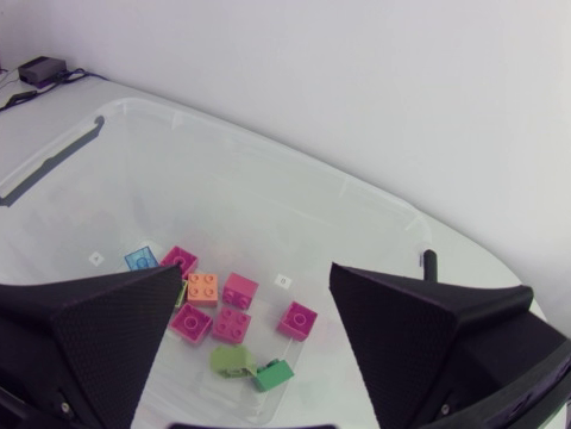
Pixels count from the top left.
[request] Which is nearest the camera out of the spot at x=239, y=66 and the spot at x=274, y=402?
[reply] the spot at x=274, y=402
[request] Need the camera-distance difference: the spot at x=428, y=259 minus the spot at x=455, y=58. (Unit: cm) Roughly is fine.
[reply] about -15 cm
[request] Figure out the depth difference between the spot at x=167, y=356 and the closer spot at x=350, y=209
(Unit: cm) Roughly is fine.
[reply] about 3 cm
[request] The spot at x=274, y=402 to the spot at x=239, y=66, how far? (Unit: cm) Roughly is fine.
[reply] about 52 cm
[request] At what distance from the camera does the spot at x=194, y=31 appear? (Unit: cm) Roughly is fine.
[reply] about 42 cm
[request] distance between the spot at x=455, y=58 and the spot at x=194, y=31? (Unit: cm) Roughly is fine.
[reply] about 47 cm
